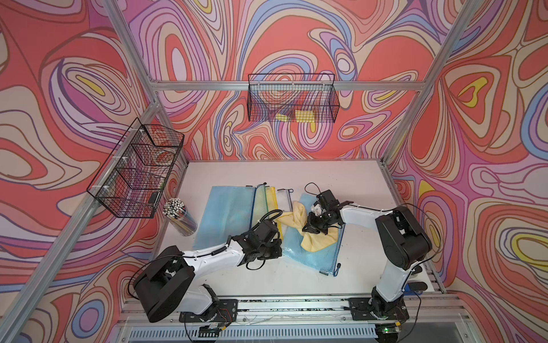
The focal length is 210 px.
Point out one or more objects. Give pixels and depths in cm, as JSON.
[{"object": "green zip document bag", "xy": [260, 208], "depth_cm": 101.2}, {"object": "yellow document bag", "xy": [271, 198], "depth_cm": 105.2}, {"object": "yellow sponge in basket", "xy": [306, 114], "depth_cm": 93.0}, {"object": "blue document bag", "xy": [227, 212], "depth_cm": 101.3}, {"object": "clear pencil holder cup", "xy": [175, 210], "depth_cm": 80.9}]
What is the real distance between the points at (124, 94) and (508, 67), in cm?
123.9
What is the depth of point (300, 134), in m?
1.146
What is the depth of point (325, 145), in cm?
119.6
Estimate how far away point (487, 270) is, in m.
0.664
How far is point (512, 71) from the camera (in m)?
0.589
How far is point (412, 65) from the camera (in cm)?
87.9
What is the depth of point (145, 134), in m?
0.850
